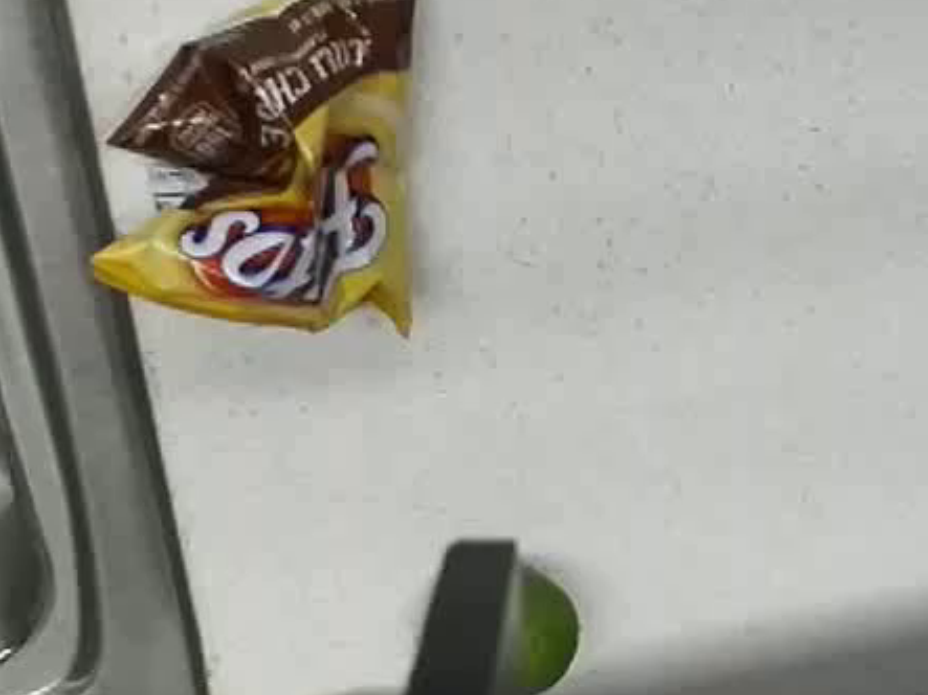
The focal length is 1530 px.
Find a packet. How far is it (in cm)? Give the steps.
Position in the image: (271, 114)
Opposite edges: (250, 321), (258, 7)
Size in pixels = sqrt((258 - 250)**2 + (321 - 7)**2) = 314 px
Actual size ~ 10.0 cm
Depth = focal length * actual size / size in pixels = 1530 * 10.0 / 314 = 48.7 cm
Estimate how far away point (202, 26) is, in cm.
50.6
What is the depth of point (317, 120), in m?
0.477
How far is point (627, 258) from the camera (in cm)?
59.8
